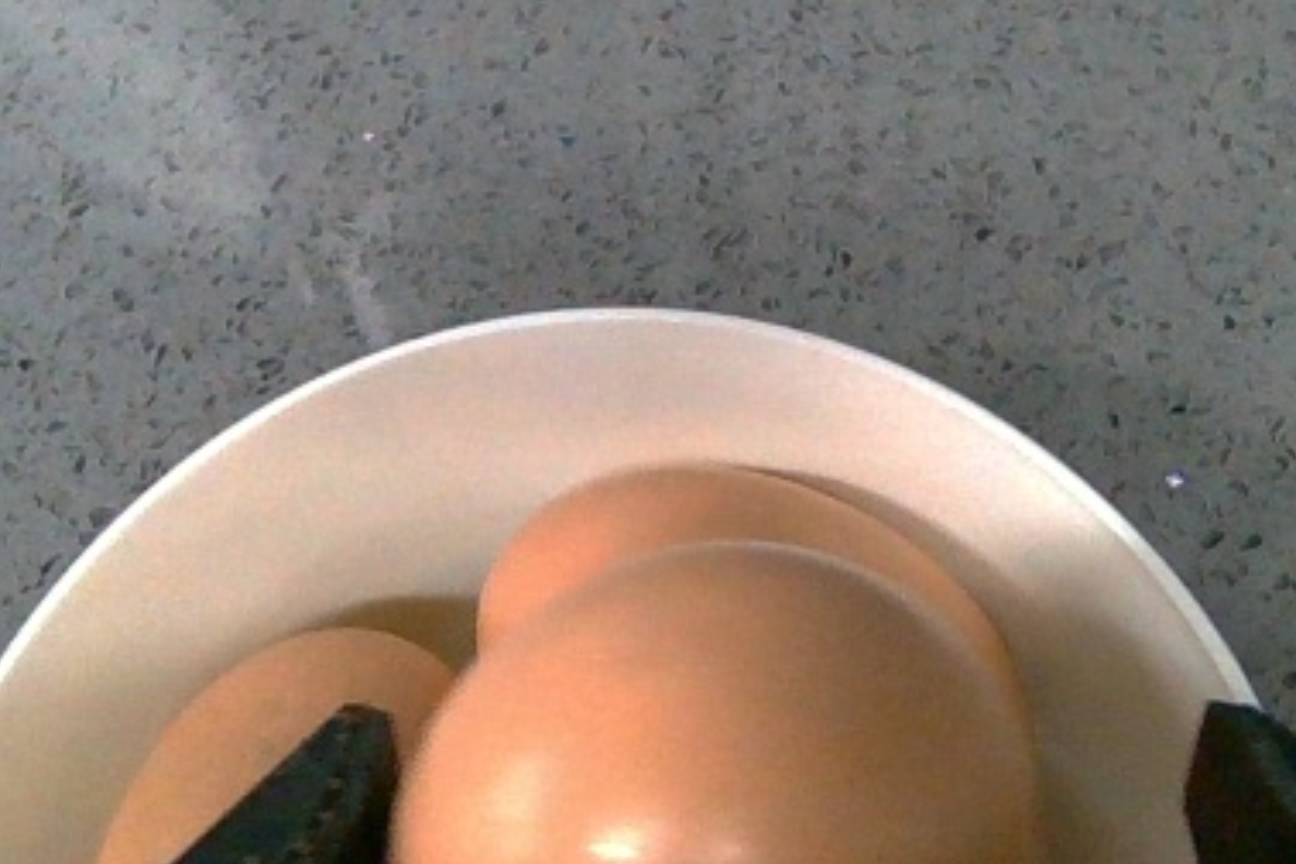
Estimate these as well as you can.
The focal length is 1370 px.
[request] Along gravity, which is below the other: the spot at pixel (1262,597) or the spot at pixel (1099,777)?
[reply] The spot at pixel (1262,597)
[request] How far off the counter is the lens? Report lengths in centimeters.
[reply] 15.8 cm
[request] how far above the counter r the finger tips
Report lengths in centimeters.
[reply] 5.9 cm
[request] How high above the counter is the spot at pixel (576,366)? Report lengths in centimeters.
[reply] 4.6 cm
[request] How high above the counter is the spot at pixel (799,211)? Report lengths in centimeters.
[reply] 0.0 cm
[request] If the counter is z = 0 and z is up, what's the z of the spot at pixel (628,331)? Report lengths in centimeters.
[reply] 4.8 cm
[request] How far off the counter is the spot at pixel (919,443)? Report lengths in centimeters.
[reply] 4.6 cm
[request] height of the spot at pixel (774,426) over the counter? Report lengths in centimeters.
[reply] 4.3 cm
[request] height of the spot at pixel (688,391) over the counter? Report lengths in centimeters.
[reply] 4.4 cm
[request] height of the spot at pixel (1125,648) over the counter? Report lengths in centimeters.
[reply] 4.3 cm
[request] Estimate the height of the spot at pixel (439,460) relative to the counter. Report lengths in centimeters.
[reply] 3.9 cm
